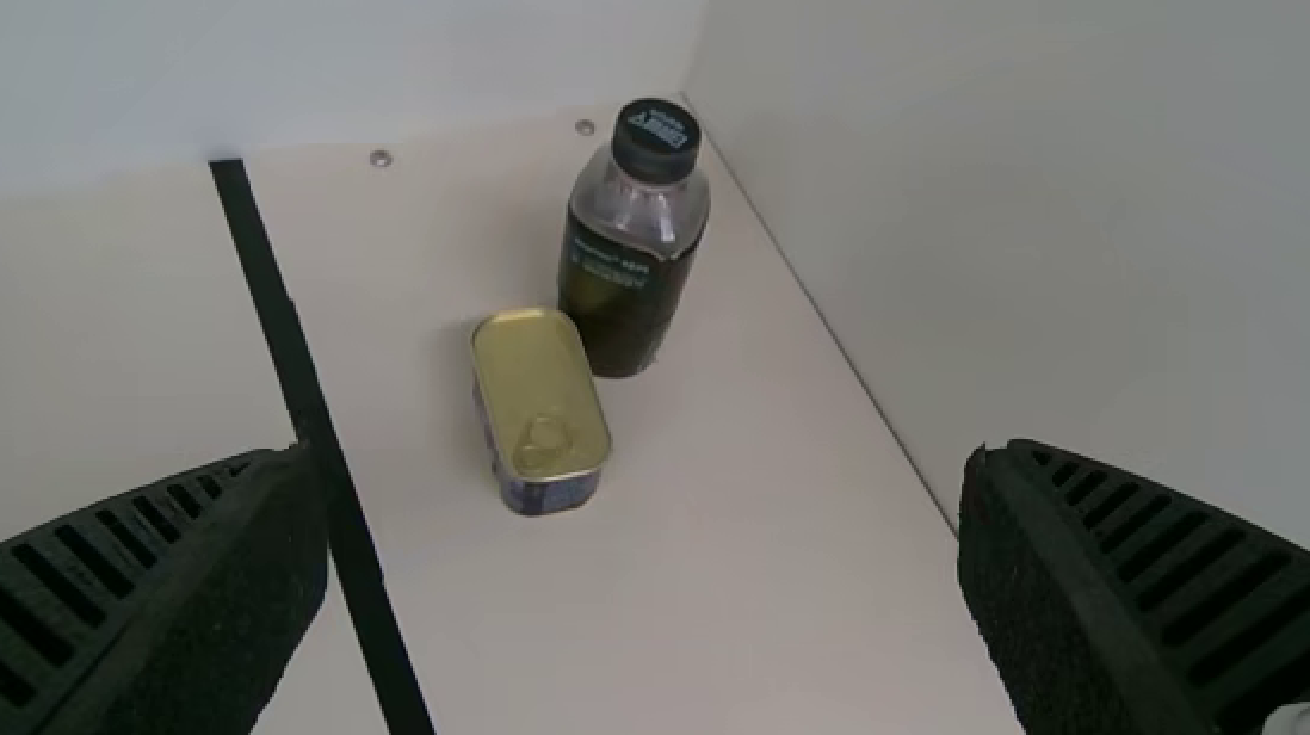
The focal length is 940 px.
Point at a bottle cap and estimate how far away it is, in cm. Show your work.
Position in the image: (657, 137)
Endpoints: (614, 132), (698, 151)
Size in pixels = sqrt((698 - 614)^2 + (151 - 132)^2) = 86 px
True size ≈ 3.9 cm
Depth = focal length * true size / size in pixels = 940 * 3.9 / 86 = 42.6 cm
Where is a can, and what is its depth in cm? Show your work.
Position in the image: (535, 397)
Endpoints: (515, 311), (565, 507)
Size in pixels = sqrt((565 - 515)^2 + (507 - 311)^2) = 202 px
True size ≈ 10.7 cm
Depth = focal length * true size / size in pixels = 940 * 10.7 / 202 = 49.8 cm
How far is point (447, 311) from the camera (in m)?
0.545
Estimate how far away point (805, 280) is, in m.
0.618
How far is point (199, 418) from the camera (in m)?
0.474
